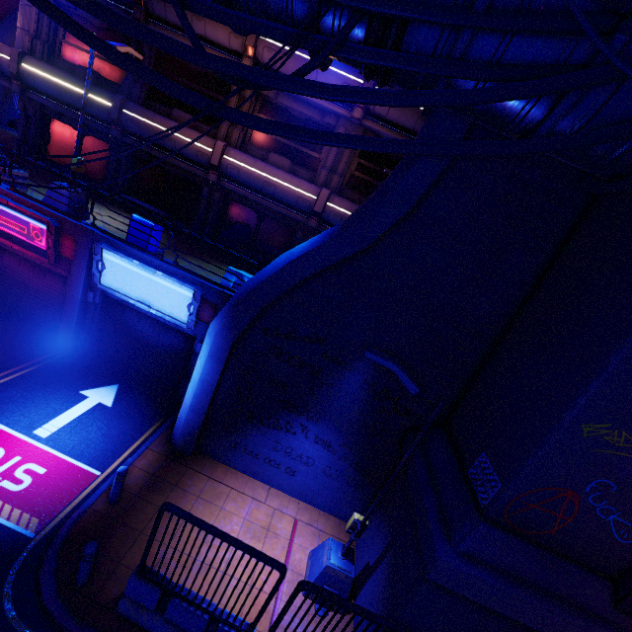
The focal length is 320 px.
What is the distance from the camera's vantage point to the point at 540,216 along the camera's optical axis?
6.91 meters

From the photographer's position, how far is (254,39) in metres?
12.6

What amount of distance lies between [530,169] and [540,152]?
343 centimetres

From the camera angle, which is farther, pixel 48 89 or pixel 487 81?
pixel 48 89

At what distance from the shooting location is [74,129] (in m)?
15.9

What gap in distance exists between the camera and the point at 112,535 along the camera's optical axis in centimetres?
706

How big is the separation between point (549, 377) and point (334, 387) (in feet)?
15.9

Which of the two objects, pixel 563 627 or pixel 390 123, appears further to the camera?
pixel 390 123

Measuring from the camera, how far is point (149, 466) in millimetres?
8875

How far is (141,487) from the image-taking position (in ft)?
27.1

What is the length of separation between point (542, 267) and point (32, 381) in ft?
48.5

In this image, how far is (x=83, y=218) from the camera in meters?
11.7

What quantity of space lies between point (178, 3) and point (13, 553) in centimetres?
1005

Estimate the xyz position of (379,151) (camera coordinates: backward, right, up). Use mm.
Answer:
(-4195, 846, 2183)

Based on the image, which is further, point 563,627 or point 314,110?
point 314,110

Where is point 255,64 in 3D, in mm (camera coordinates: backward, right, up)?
(-13242, -2545, 10532)

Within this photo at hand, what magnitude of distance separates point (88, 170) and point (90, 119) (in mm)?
2600

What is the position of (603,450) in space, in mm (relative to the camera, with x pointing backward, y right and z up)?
(-5035, 4587, -2148)

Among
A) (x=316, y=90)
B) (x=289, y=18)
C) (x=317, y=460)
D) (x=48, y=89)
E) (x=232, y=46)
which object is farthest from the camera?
(x=48, y=89)

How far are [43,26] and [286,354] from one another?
19311 millimetres

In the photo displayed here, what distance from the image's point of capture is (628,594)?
5.37m

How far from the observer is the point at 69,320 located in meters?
11.3

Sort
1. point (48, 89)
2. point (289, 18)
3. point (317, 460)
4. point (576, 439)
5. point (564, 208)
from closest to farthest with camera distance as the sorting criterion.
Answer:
1. point (289, 18)
2. point (576, 439)
3. point (564, 208)
4. point (317, 460)
5. point (48, 89)
